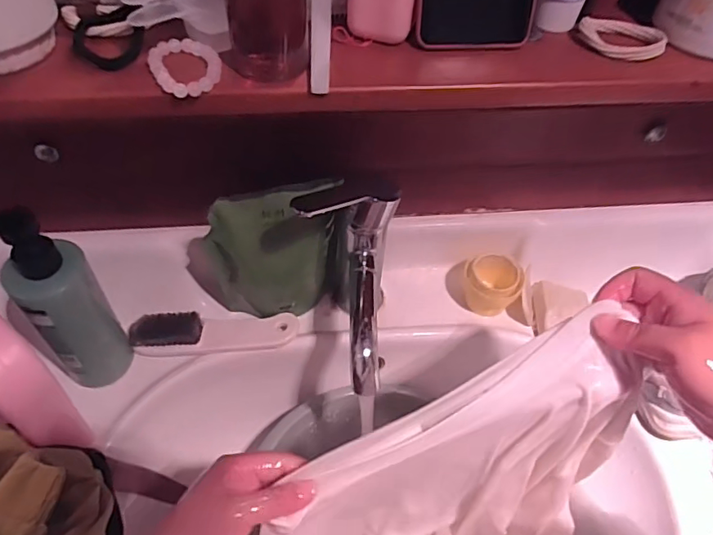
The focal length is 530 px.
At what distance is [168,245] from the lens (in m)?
0.538

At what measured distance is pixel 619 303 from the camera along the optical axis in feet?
1.101

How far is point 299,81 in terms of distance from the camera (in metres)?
0.321

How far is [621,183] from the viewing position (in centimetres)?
53.3

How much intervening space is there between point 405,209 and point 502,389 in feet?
0.793

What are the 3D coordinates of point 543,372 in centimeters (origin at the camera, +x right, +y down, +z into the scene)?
(11.9, 6.7, 33.8)

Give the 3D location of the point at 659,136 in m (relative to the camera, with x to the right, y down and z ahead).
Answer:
(0.280, -0.121, 0.491)

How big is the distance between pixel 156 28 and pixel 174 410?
1.178ft

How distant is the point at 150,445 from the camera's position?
524mm

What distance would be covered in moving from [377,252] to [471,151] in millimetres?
133

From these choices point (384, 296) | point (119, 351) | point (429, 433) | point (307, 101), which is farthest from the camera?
point (384, 296)

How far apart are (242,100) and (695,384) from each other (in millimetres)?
304

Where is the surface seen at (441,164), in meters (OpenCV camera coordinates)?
(0.082, -0.099, 0.509)

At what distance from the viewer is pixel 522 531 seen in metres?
0.450

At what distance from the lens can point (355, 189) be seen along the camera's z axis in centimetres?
40.9

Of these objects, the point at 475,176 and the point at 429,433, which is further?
the point at 475,176

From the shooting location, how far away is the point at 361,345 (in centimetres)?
42.9

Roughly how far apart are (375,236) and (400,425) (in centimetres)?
17.3

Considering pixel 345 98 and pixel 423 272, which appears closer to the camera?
pixel 345 98

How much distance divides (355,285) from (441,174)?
5.81 inches

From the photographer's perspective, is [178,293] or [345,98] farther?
[178,293]

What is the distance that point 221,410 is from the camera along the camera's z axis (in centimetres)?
55.7

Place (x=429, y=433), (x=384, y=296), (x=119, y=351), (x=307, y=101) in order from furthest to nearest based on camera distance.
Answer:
(x=384, y=296) → (x=119, y=351) → (x=429, y=433) → (x=307, y=101)
